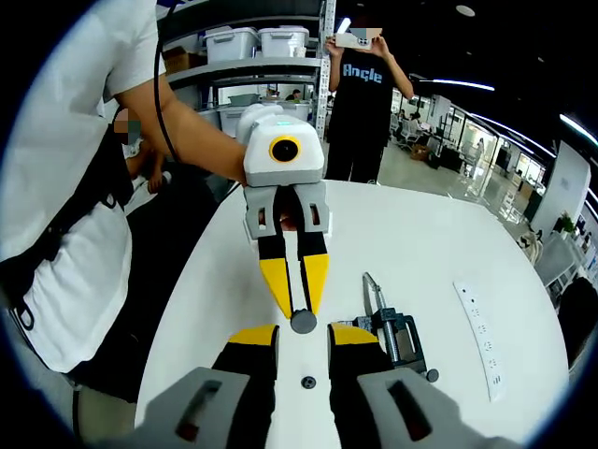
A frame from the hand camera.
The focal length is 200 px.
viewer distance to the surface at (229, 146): 25 cm
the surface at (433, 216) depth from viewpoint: 54 cm
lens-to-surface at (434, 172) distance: 331 cm
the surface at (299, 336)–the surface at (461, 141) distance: 579 cm
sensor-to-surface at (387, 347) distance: 21 cm
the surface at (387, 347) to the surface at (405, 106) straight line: 592 cm
